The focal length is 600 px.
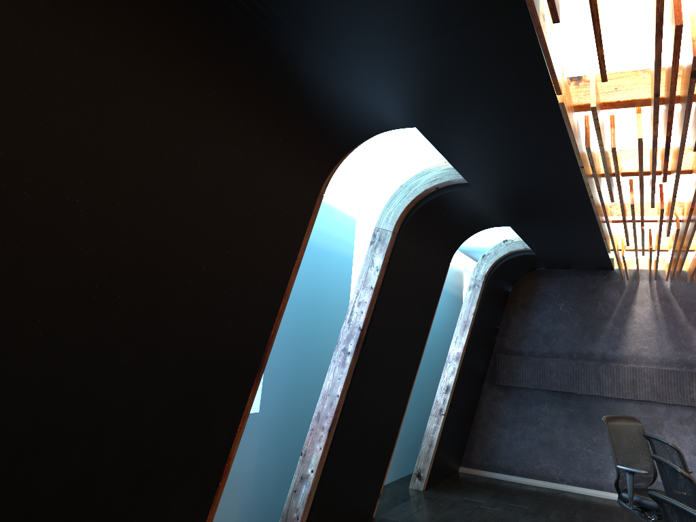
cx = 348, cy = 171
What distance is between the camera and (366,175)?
6809 millimetres

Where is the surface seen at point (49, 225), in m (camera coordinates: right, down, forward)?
(-1.15, 0.21, 2.30)

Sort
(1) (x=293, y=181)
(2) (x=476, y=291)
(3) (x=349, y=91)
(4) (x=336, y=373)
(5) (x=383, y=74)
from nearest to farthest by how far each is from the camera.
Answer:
(5) (x=383, y=74) < (3) (x=349, y=91) < (1) (x=293, y=181) < (4) (x=336, y=373) < (2) (x=476, y=291)

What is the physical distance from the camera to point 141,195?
104 inches

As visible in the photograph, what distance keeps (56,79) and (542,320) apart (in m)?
8.34

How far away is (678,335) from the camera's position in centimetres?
822

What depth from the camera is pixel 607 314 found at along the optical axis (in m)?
8.67

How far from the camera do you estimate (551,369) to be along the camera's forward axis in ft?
28.7

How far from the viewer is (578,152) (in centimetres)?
359

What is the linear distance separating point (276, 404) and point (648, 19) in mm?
4383

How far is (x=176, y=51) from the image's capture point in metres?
2.57

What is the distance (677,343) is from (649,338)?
343 mm

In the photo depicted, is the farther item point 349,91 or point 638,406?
point 638,406

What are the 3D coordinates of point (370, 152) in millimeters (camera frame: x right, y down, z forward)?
(230, -191, 6009)

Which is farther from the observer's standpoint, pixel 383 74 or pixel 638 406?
pixel 638 406

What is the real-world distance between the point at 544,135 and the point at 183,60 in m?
2.23

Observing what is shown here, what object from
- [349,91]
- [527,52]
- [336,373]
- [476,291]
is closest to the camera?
[527,52]

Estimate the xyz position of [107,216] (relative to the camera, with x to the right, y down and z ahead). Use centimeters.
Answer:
(-102, 19, 252)

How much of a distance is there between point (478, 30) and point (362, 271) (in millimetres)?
2967

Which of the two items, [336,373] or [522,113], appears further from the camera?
[336,373]

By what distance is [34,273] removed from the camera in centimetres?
228

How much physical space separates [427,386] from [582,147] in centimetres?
650

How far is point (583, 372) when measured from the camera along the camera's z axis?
8.57 m
